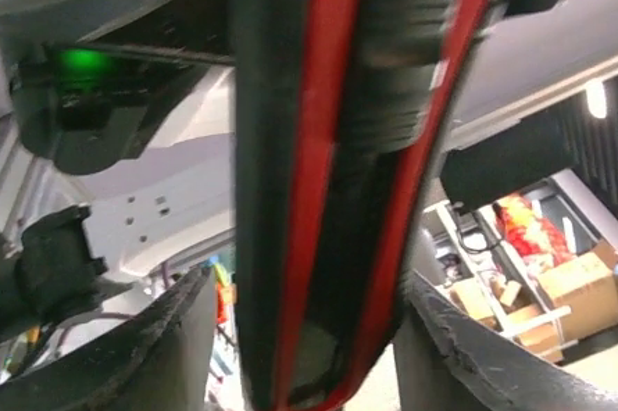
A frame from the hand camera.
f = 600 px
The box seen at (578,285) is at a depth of 4.26m.
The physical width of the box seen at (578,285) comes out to 0.43m.
